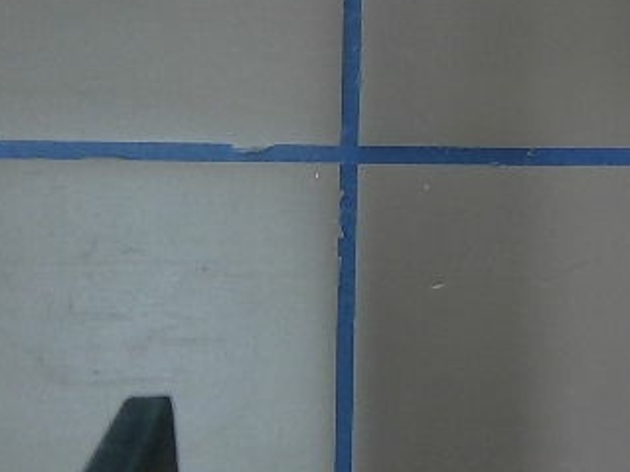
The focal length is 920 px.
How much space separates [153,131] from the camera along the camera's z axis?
0.504m

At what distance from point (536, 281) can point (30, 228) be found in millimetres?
279

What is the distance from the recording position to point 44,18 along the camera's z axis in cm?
49.6

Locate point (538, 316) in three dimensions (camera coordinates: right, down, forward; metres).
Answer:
(0.126, 0.046, 0.517)

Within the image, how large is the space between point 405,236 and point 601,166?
115 millimetres

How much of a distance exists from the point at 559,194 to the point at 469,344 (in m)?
0.099

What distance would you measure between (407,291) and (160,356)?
0.465 ft

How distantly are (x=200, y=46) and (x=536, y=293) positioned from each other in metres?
0.230

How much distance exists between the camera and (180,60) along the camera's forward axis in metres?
0.498

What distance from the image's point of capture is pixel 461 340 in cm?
52.0

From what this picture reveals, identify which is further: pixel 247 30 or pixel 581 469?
pixel 581 469

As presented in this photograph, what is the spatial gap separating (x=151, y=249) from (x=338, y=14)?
164 millimetres

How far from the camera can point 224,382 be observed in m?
0.526

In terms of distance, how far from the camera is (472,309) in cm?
51.7

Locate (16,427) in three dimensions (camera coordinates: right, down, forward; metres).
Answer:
(-0.165, 0.106, 0.532)

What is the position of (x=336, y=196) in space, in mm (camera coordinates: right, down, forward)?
(12, -22, 508)

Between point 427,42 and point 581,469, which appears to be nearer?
point 427,42

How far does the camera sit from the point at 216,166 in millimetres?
507

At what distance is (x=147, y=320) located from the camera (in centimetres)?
52.1

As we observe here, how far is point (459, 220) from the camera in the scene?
0.509 metres
